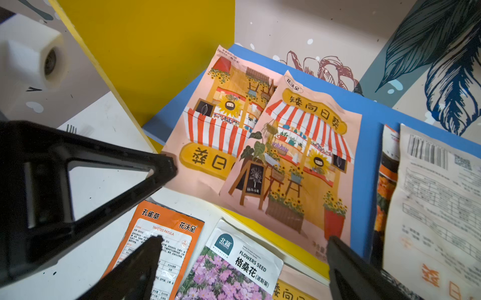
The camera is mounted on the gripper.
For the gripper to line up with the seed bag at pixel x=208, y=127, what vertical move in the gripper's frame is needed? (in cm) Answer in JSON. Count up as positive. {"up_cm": 3.4}
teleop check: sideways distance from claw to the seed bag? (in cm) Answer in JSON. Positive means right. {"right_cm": -3.2}
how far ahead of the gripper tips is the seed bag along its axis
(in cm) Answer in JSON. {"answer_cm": 8.7}
